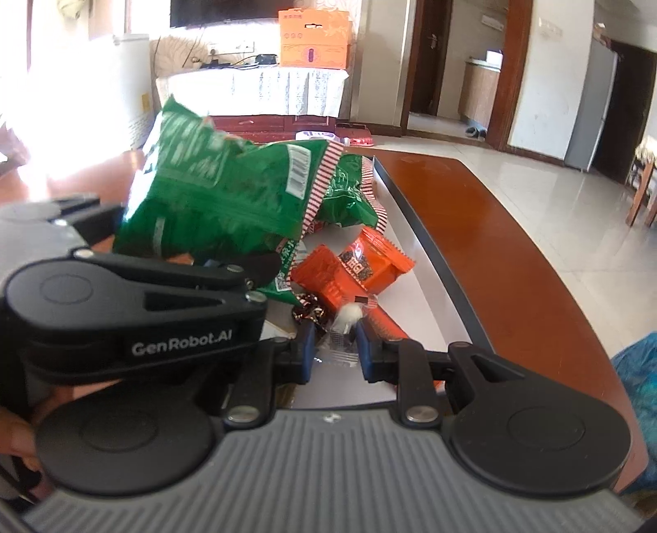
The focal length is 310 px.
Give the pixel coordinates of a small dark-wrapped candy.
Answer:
(308, 314)

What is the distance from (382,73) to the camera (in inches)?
76.43

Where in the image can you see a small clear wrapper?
[345, 324]

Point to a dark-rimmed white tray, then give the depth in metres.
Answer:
[427, 263], 0.233 metres

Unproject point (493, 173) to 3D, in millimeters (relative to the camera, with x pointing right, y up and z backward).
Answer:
(1093, 554, -1841)

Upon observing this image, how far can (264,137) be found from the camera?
1867mm

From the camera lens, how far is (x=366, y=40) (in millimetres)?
1787

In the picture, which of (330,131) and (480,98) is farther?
(480,98)

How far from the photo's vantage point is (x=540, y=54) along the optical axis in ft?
5.809

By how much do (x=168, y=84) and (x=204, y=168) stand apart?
205.9 centimetres

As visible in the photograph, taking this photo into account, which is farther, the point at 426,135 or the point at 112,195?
the point at 426,135

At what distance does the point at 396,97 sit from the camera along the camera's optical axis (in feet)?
6.775

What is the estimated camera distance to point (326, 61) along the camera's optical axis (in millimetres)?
1550

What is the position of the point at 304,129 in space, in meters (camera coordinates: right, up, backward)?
(-0.189, 0.799, -1.834)

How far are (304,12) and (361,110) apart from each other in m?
0.929

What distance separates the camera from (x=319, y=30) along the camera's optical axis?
55.39 inches

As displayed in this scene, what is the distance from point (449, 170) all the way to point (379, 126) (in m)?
1.928

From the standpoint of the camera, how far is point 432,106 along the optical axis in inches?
129.58

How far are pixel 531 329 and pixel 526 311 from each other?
0.019 m

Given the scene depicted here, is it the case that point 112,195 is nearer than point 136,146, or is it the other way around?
point 112,195
